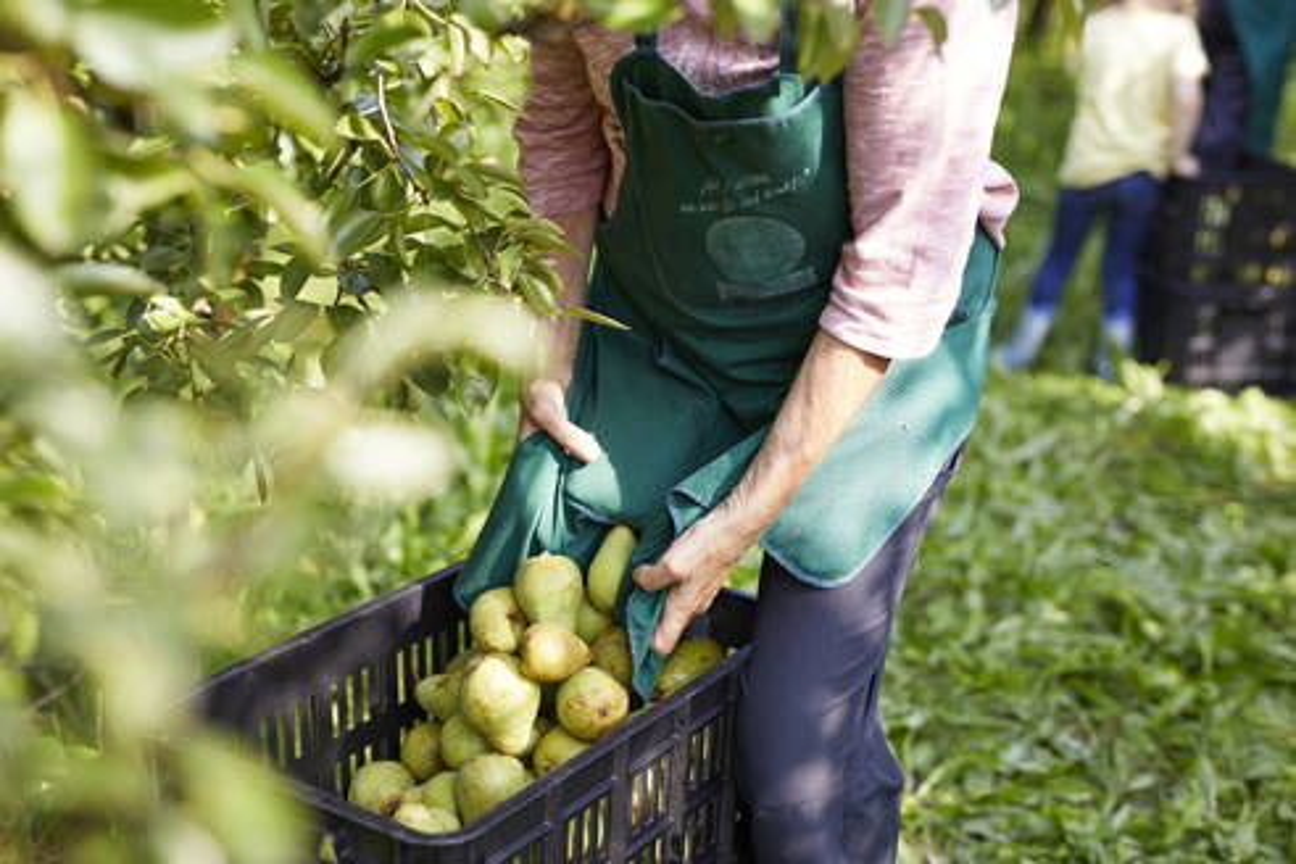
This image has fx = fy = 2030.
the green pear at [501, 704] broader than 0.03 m Yes.
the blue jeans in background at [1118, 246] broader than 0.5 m No.
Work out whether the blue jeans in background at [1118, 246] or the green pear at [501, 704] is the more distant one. The blue jeans in background.
